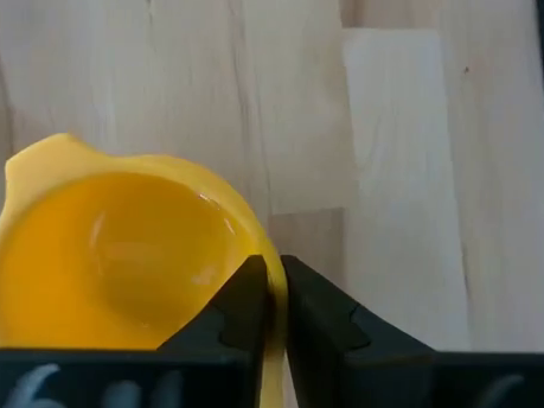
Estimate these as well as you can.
Operator: Give me the difference in range between point (454, 286) and point (276, 336), the first being farther. [cm] Format: JSON
Robot: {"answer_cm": 7.4}
Operator: Point (189, 57) and point (117, 115): distance in cm? Format: JSON
Robot: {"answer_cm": 3.3}
Operator: Point (249, 257) and the yellow measuring cup at (114, 257): distance in cm? Format: JSON
Robot: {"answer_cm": 5.1}
